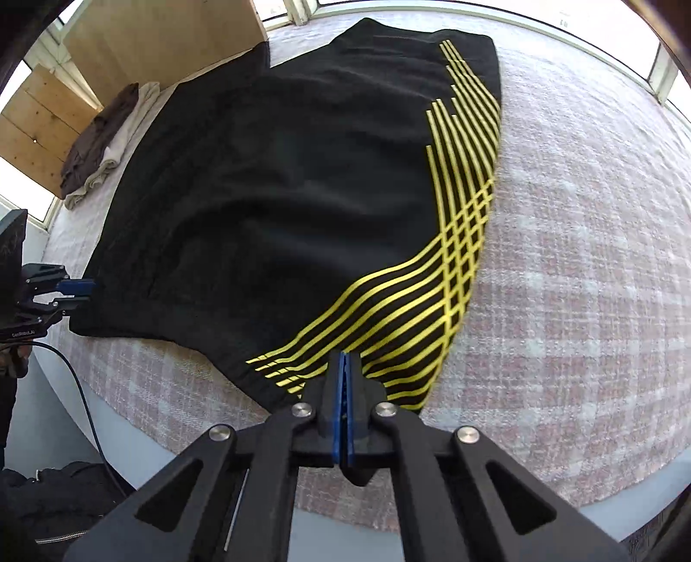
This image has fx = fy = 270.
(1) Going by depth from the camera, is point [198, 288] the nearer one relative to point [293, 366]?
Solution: No
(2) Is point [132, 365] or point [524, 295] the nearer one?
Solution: The closer one is point [524, 295].
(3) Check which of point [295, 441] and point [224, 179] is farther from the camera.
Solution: Point [224, 179] is deeper.
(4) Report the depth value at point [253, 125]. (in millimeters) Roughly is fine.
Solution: 189 mm from the camera.
